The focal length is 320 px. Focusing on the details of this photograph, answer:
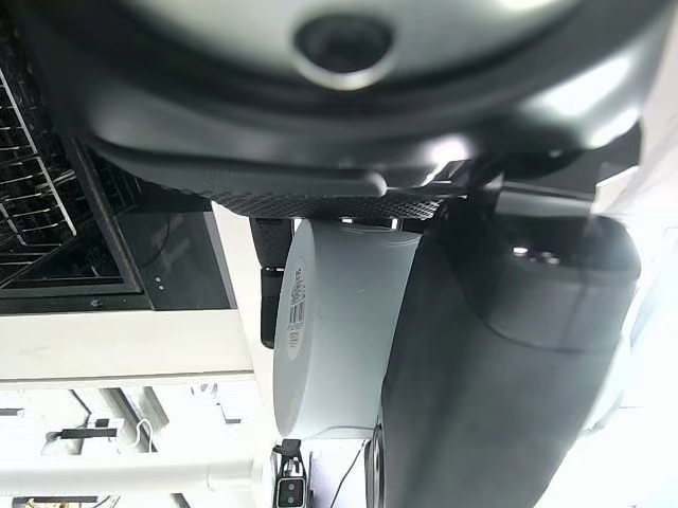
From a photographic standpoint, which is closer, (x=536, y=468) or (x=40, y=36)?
(x=40, y=36)

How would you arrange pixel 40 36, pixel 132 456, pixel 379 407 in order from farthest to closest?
pixel 132 456 > pixel 379 407 > pixel 40 36

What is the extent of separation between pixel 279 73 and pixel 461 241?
4.2 centimetres

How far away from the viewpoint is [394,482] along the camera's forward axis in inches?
3.12

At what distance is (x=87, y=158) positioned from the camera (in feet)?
0.90

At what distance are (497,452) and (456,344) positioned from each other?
0.02 meters

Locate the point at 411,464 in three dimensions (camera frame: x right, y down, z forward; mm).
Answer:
(13, 44, 71)

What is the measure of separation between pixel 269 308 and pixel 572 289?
4.73 inches

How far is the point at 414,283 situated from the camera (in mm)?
77

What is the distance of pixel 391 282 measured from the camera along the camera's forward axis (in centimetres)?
8.9

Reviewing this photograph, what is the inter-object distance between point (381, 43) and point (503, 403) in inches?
2.46

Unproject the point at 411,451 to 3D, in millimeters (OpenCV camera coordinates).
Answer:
(13, 41, 71)

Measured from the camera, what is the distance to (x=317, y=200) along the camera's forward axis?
9.0 centimetres

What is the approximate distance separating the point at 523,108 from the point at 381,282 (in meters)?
0.05

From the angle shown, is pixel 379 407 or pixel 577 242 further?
pixel 379 407

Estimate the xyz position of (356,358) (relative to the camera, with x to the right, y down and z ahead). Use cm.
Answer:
(0.1, 2.4, 8.5)

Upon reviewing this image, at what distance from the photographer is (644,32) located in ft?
0.13

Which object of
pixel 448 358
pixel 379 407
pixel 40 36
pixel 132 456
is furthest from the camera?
pixel 132 456

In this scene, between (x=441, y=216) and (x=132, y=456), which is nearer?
(x=441, y=216)

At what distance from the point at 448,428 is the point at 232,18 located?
0.07 m

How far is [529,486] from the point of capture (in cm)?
6.6

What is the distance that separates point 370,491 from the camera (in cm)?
9.6

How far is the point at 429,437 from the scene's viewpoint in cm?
6.6
